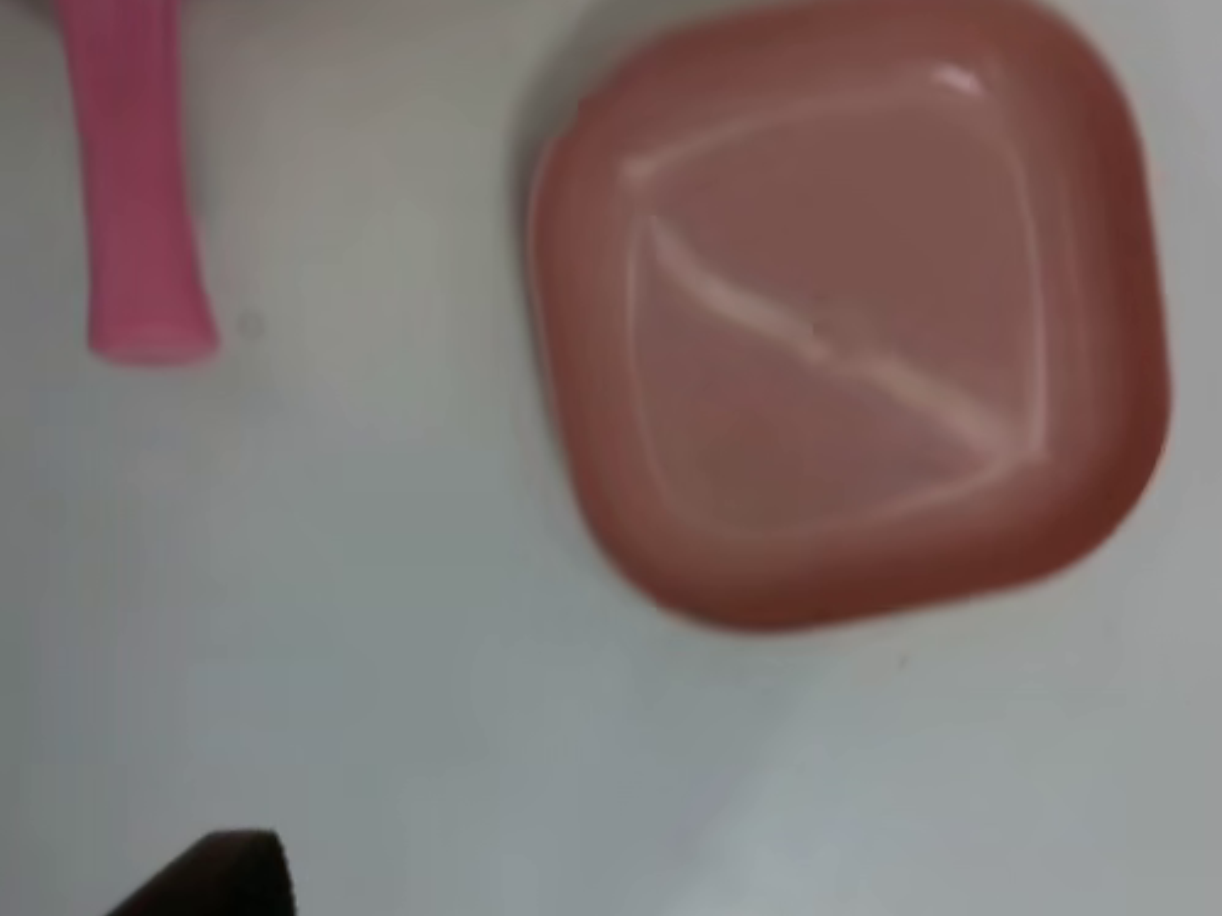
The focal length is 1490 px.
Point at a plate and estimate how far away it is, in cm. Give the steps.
Pixel: (846, 302)
Endpoints: (544, 364), (1155, 247)
Size in pixels = √((1155 − 544)² + (364 − 247)²) = 622 px
Physical size ≈ 14.7 cm
Depth = focal length × physical size ÷ size in pixels = 1490 × 14.7 ÷ 622 = 35.2 cm
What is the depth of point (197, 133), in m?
0.327
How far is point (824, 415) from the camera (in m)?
0.356
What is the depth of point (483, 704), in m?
0.352
